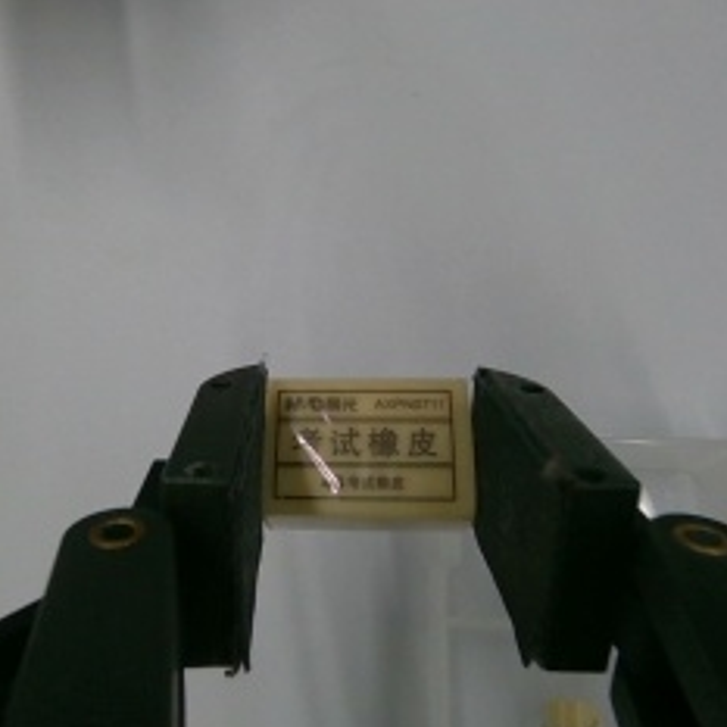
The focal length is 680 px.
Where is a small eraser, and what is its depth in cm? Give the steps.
Location: (369, 438)
Edges: (368, 382), (368, 522)
Apparent span = 522 - 382 = 140 px
Physical span ≈ 1.8 cm
Depth = focal length · physical span / apparent span = 680 · 1.8 / 140 = 8.7 cm
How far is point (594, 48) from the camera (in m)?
0.23
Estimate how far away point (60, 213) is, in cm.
20.6
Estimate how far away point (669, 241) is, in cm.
20.0
